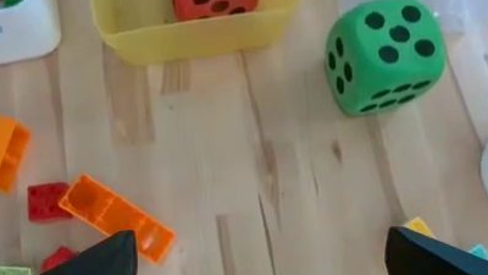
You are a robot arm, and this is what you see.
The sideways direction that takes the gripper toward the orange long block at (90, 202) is left.
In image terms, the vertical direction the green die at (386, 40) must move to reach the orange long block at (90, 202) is down.
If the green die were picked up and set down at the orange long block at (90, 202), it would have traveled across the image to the left.
